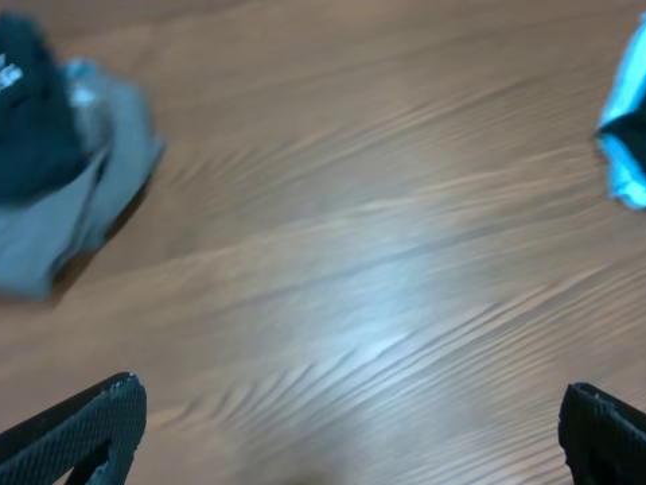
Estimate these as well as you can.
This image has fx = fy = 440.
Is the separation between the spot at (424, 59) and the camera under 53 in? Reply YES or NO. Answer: YES
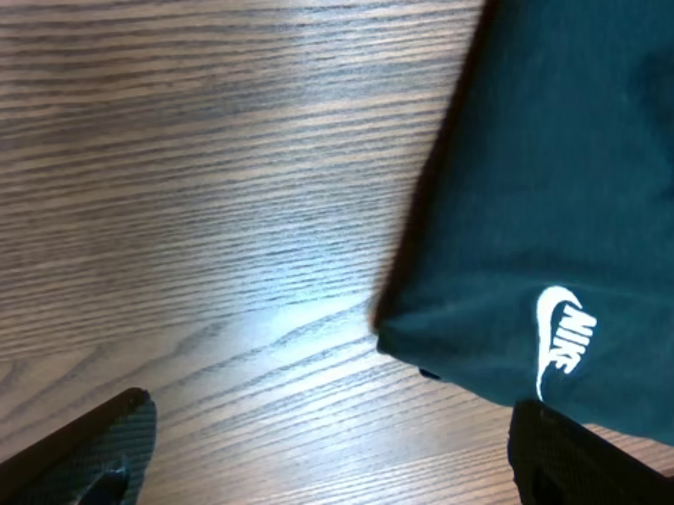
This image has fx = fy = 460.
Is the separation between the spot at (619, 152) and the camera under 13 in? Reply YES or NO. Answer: YES
